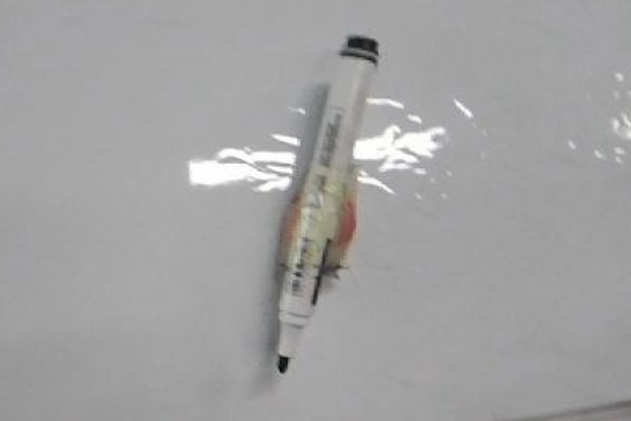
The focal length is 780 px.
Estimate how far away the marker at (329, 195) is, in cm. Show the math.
Real span ≈ 12.5 cm
Endpoints: (278, 352), (378, 47)
Span in the image = √((378 - 278)² + (352 - 47)²) = 321 px
Depth = focal length · real span / span in the image = 780 · 12.5 / 321 = 30.4 cm
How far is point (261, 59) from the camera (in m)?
0.322
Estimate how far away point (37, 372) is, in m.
0.323
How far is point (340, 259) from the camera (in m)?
0.321
